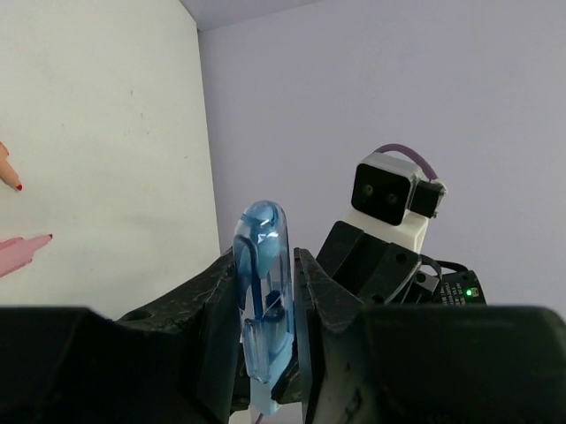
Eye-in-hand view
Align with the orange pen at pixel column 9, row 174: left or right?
Left.
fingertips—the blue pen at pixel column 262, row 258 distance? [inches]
About 1.0 in.
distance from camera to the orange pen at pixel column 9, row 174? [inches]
About 12.4 in.
